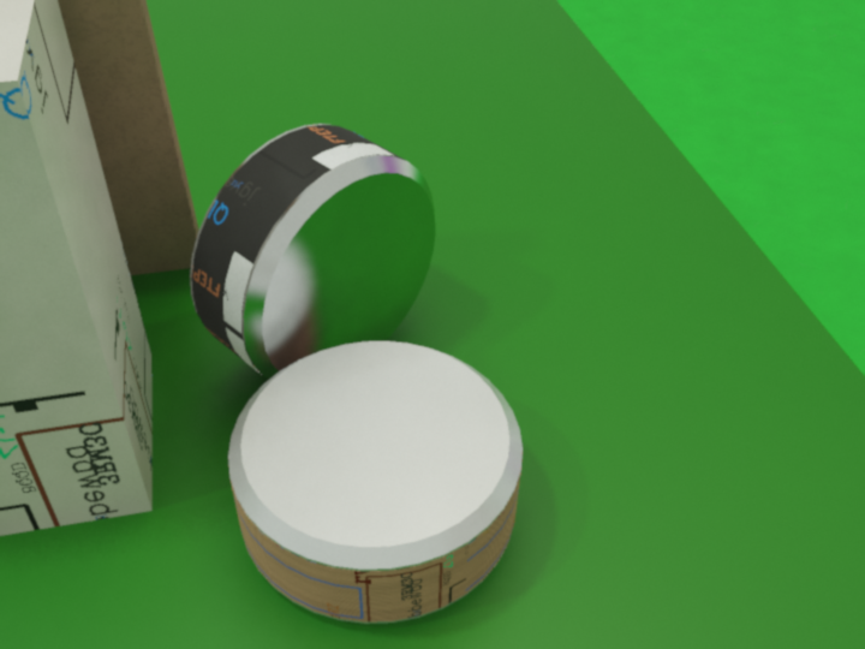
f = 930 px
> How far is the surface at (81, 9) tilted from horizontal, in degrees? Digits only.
72
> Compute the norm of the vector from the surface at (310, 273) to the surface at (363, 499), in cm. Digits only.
7
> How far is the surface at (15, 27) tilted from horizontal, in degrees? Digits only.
0
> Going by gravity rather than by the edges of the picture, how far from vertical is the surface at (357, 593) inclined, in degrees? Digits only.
0
